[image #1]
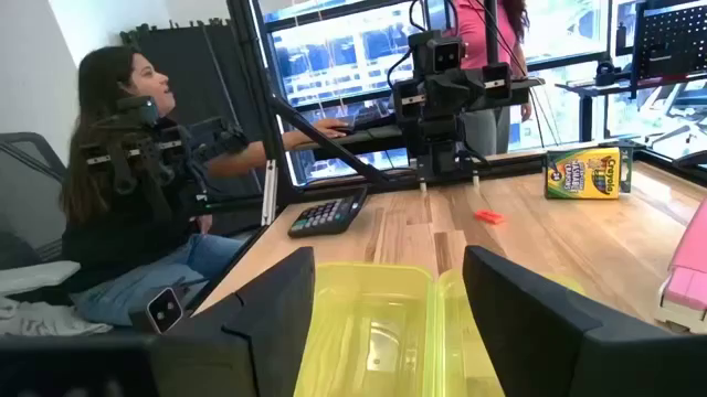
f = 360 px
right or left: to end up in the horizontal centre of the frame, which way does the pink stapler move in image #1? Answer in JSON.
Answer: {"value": "left"}
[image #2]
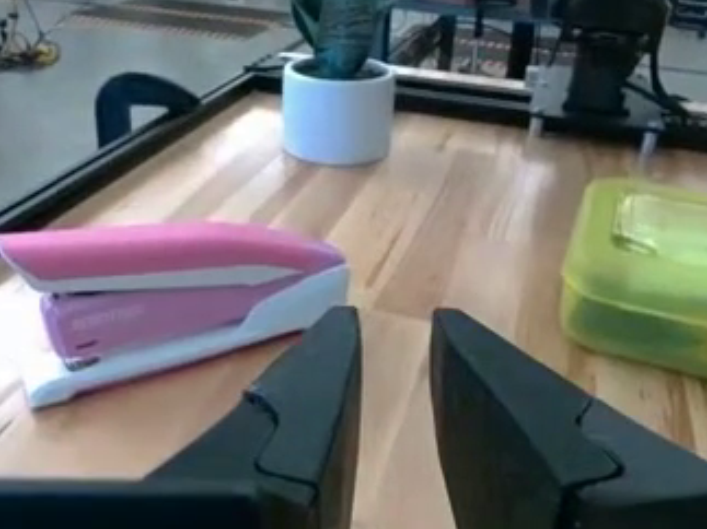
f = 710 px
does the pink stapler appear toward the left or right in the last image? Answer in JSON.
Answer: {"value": "left"}
